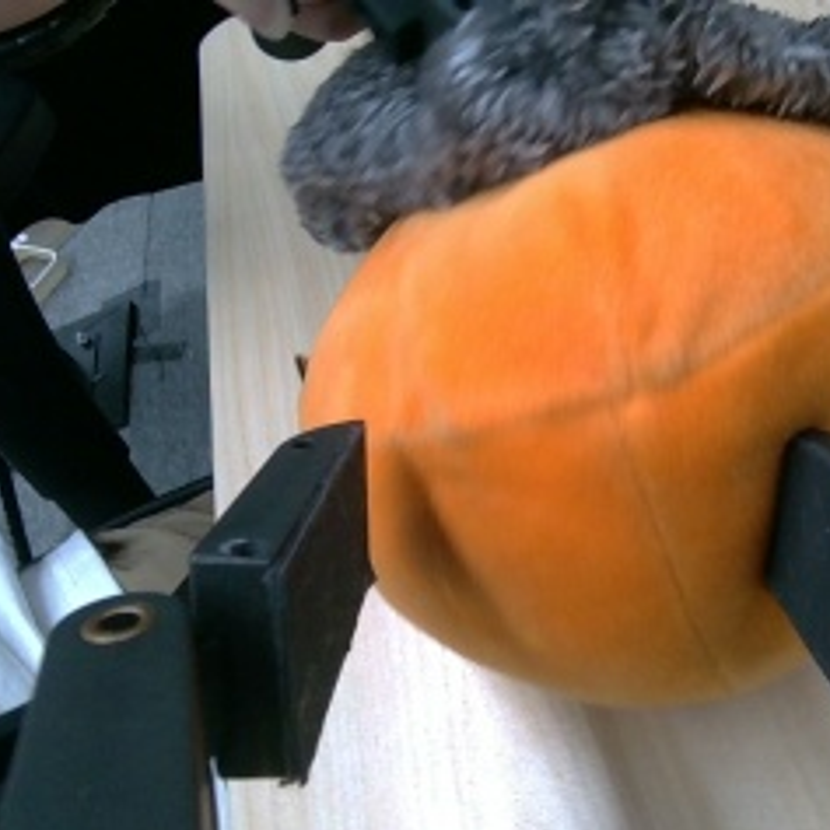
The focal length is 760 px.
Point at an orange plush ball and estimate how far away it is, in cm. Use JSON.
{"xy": [695, 299], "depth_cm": 10.3}
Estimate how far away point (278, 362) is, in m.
0.263
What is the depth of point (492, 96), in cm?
9.0
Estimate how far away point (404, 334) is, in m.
0.103
